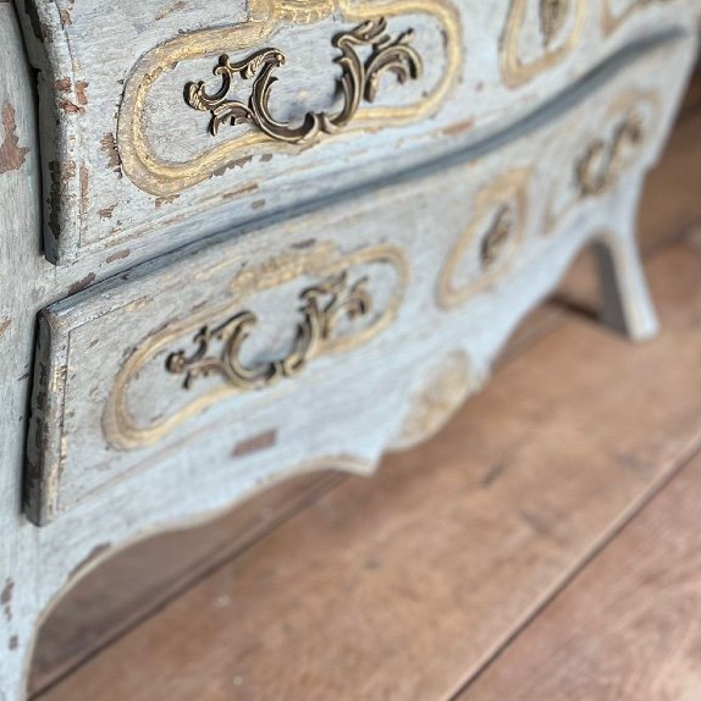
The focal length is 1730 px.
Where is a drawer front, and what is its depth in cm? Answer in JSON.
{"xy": [338, 305], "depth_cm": 124.7}
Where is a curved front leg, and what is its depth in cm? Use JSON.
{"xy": [624, 286], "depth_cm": 183.1}
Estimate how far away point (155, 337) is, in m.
1.129
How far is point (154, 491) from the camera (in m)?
1.233
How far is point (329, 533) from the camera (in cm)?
152.3
